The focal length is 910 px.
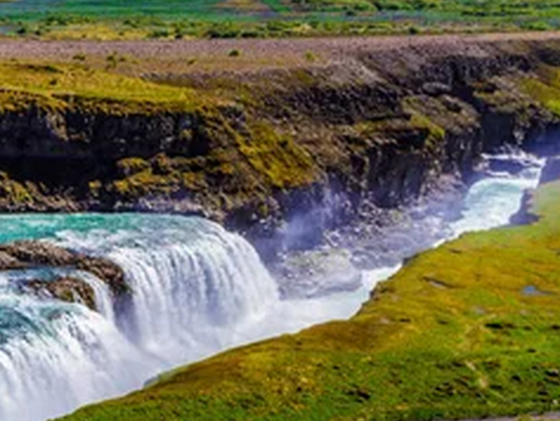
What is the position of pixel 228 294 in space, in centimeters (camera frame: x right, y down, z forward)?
(-457, 731, 7915)

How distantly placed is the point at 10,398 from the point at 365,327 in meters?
29.4

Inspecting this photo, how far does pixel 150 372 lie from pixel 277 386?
36.9 ft

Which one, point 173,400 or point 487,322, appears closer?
point 173,400

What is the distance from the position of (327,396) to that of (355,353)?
302 inches

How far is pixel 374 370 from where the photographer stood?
211 ft

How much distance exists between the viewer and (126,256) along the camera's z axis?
7322 cm

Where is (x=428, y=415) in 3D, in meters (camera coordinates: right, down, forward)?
(9.07, 12.69, 58.00)

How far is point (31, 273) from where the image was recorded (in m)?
68.8

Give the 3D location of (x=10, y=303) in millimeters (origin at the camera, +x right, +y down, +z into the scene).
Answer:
(-19067, 6637, 62628)

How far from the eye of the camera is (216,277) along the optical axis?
7834 centimetres

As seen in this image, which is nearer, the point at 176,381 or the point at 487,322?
the point at 176,381

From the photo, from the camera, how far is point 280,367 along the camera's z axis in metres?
62.6

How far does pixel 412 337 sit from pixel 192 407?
22.0 m

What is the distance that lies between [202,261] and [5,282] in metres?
17.9

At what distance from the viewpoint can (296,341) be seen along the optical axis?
69.1 metres

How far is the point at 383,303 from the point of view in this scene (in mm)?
78935

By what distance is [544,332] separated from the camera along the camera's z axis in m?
75.1

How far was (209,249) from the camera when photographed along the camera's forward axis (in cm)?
7905

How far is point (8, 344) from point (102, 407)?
768 centimetres

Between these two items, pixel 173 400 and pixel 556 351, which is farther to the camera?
pixel 556 351
